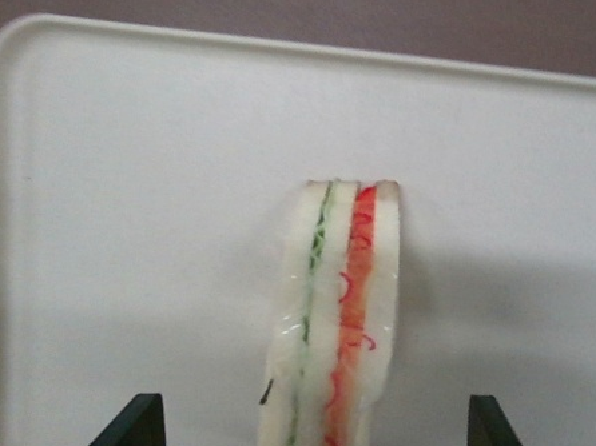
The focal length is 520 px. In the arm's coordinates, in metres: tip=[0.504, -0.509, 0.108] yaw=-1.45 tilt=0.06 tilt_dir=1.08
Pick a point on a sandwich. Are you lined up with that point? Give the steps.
Sandwich: pixel (333, 345)
Spot straight below the gripper: (332, 356)
Gap right in the image ~ 0.000 m
Gap up in the image ~ 0.003 m
Image right, in the arm's axes = (cos(yaw), sin(yaw)) = (cos(-1.45), sin(-1.45)) = (0.121, -0.993)
Image up, in the arm's axes = (-sin(yaw), cos(yaw)) = (0.993, 0.121)
Move = gap right * image right + gap up * image up = 0.000 * (0.121, -0.993) + 0.003 * (0.993, 0.121) = (0.003, 0.000) m
Goal = tip + move = (0.504, -0.509) + (0.003, 0.000) = (0.507, -0.509) m
Distance to move = sqrt(0.003**2 + 0.000**2) = 0.003 m
Lined up (within 0.02 m)? 0.003 < 0.02, so yes
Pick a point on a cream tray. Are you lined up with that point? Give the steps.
Cream tray: pixel (115, 190)
Spot straight below the gripper: (332, 356)
Gap right in the image ~ -0.118 m
Gap up in the image ~ 0.063 m
Image right, in the arm's axes = (cos(yaw), sin(yaw)) = (cos(-1.45), sin(-1.45)) = (0.121, -0.993)
Image up, in the arm's axes = (-sin(yaw), cos(yaw)) = (0.993, 0.121)
Move = gap right * image right + gap up * image up = -0.118 * (0.121, -0.993) + 0.063 * (0.993, 0.121) = (0.048, 0.125) m
Goal = tip + move = (0.504, -0.509) + (0.048, 0.125) = (0.552, -0.384) m
Distance to move = sqrt(0.048**2 + 0.125**2) = 0.134 m
Lined up (within 0.02 m)? 0.134 >= 0.02, so no
